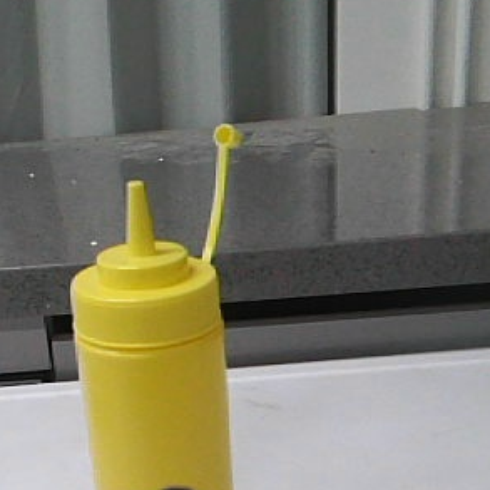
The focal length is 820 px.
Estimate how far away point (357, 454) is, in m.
0.502
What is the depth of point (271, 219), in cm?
66.6
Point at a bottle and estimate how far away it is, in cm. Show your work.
Position in the image: (148, 300)
Endpoints: (76, 338), (223, 341)
Span in the image = sqrt((223 - 76)^2 + (341 - 338)^2) = 147 px
Physical span: about 5.9 cm
Depth = focal length * physical span / span in the image = 820 * 5.9 / 147 = 32.9 cm
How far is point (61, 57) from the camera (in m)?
1.184
